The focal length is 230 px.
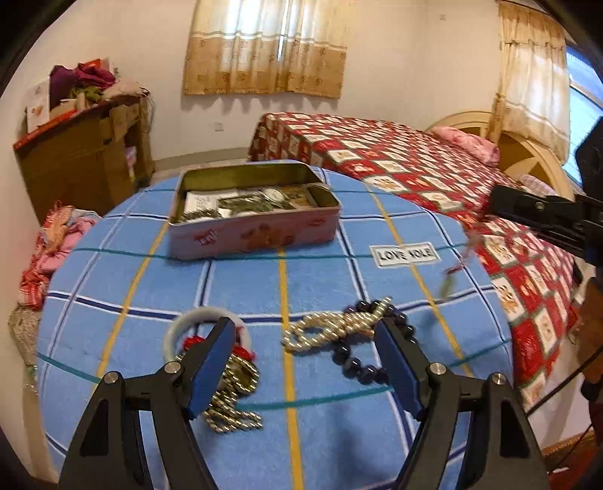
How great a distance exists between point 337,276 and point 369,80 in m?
2.668

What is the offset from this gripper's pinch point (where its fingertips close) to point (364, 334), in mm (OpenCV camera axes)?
(52, 30, 59)

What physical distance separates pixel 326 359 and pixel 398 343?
101 millimetres

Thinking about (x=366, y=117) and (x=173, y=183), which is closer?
(x=173, y=183)

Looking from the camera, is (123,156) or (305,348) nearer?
(305,348)

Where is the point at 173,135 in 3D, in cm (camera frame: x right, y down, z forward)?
(-120.4, -114.9, 166.9)

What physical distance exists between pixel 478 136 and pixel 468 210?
6.611ft

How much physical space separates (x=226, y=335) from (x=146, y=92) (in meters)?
2.188

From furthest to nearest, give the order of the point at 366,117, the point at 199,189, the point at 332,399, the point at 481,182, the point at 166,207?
the point at 366,117, the point at 481,182, the point at 199,189, the point at 166,207, the point at 332,399

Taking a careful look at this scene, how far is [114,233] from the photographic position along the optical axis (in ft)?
0.787

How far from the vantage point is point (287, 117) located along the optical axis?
1.060 m

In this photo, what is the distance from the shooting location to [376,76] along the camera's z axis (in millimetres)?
1876

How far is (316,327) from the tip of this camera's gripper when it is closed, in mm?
71

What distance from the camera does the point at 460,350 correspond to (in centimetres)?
17.7

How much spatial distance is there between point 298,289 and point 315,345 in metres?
0.067

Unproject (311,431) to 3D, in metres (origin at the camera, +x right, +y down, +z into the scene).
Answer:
(0.005, 0.117, 0.127)

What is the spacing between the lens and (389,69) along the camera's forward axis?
1.831 meters

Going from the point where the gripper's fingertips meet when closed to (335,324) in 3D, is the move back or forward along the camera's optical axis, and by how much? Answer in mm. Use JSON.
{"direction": "forward", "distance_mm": 51}

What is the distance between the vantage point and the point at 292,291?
0.225 metres

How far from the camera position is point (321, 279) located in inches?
9.50

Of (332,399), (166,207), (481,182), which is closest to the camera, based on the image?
(332,399)

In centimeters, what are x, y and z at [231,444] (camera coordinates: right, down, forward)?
(-4.8, 12.2, 11.2)

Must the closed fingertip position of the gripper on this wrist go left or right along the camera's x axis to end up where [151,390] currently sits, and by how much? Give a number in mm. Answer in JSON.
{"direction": "left", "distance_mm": 51}

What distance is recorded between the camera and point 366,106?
2145 millimetres

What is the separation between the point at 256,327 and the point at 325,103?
2.494 metres

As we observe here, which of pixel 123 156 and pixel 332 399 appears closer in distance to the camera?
pixel 332 399

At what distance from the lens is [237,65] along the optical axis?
4.609ft
